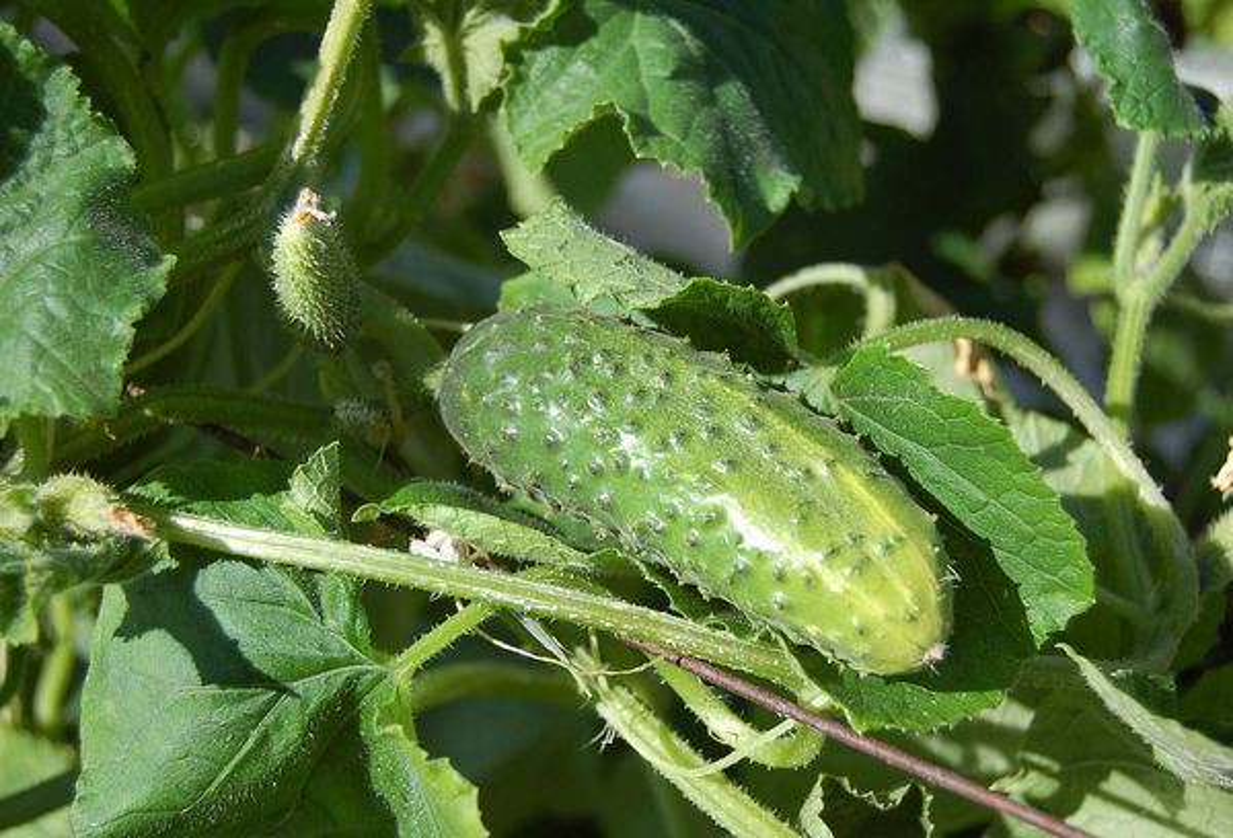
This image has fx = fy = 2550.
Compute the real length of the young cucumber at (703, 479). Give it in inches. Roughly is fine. 4 in
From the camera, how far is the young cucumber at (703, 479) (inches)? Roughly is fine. 18 in
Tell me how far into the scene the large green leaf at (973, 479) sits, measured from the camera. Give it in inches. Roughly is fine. 19 in
